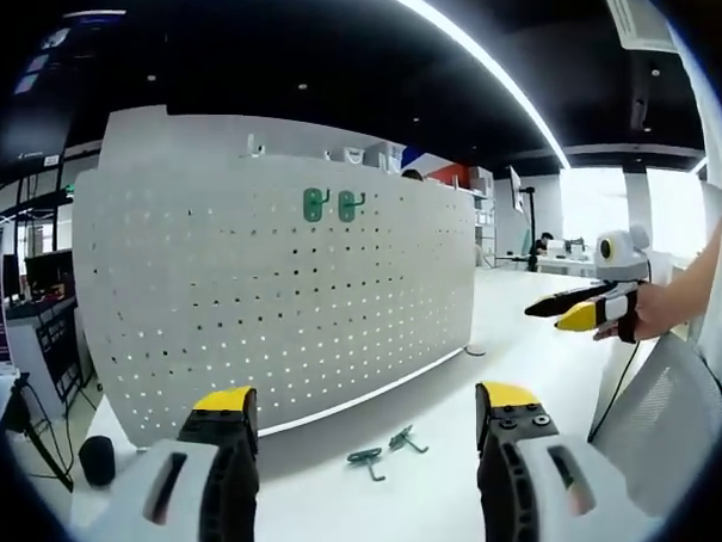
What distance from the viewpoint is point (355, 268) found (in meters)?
0.356

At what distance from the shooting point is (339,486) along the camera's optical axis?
0.687ft

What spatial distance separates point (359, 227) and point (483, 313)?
67.6 centimetres

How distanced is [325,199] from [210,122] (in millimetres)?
2862

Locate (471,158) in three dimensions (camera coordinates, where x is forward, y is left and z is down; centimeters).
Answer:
(416.5, -212.3, -216.4)

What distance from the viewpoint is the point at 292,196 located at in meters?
0.293

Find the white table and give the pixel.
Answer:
(337, 505)

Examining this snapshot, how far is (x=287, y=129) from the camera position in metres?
2.611

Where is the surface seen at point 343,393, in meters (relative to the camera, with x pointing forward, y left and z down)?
(0.365, 0.029, 0.193)

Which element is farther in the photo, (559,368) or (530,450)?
(559,368)

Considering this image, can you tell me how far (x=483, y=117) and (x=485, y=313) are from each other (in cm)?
335.0

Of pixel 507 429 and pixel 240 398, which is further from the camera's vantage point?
pixel 240 398

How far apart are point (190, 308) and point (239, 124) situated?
291.7cm

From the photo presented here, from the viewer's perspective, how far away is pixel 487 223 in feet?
14.553

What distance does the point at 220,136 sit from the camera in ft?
7.149

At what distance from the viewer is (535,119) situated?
7.443 ft

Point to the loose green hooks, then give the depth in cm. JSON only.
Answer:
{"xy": [400, 438], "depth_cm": 28.2}

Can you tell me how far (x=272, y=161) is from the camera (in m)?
0.271

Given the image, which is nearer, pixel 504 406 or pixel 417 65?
pixel 504 406

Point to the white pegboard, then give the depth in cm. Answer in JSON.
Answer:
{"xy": [277, 301], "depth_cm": 29.5}
